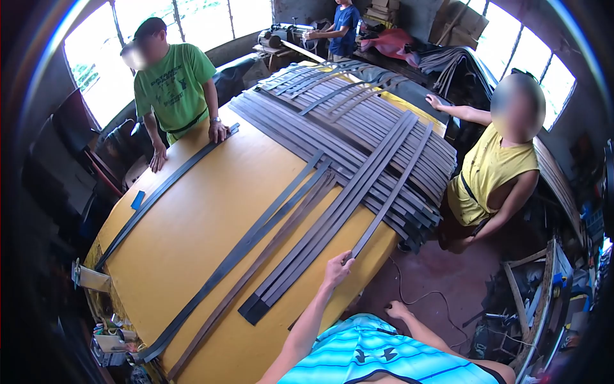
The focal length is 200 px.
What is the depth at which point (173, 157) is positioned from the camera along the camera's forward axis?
2.794 ft

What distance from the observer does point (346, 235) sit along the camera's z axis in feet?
2.276

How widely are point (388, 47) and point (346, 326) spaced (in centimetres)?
220.3

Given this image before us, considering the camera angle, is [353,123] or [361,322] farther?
[353,123]

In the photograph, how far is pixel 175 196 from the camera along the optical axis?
746mm

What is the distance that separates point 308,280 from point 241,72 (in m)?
1.756

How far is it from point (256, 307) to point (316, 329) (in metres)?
0.252

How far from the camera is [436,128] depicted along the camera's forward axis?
3.228ft

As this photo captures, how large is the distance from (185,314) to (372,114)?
1.224m

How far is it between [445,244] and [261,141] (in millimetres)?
1135

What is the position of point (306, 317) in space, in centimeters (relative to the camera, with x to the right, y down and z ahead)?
(-2.9, 31.6, 42.7)

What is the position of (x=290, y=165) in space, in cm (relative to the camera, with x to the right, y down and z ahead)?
(-11.7, -11.6, 83.1)

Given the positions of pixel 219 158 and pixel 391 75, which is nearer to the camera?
pixel 219 158

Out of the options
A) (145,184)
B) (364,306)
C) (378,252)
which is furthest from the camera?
(364,306)

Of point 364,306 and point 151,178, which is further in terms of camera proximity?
point 364,306

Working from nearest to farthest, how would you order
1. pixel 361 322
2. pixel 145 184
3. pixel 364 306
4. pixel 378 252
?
pixel 361 322
pixel 378 252
pixel 145 184
pixel 364 306

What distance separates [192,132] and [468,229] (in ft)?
5.153

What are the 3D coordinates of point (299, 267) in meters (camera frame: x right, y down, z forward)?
(-0.064, 0.254, 0.633)

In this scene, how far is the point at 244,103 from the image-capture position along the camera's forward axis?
100.1cm

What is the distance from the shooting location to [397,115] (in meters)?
0.928

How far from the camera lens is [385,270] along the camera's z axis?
1.340m

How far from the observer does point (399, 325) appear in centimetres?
53.1

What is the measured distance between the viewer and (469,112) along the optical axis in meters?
0.750
